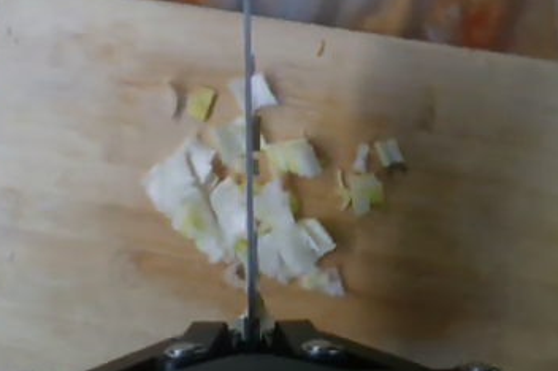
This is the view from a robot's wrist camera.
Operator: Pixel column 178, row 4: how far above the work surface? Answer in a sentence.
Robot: Relative to the work surface, the height of pixel column 178, row 4 is 0.6 inches.
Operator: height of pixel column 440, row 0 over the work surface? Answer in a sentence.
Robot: Measured up from the work surface, pixel column 440, row 0 is at 0.0 inches.
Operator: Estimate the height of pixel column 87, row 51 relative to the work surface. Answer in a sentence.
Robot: Measured up from the work surface, pixel column 87, row 51 is at 0.7 inches.
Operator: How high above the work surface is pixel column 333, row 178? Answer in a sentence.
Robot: Measured up from the work surface, pixel column 333, row 178 is at 0.7 inches.
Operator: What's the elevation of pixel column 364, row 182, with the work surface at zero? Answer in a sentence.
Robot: Pixel column 364, row 182 is 0.9 inches above the work surface.
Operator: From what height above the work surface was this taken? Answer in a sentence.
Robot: The lens's height over the work surface is 13.5 inches.
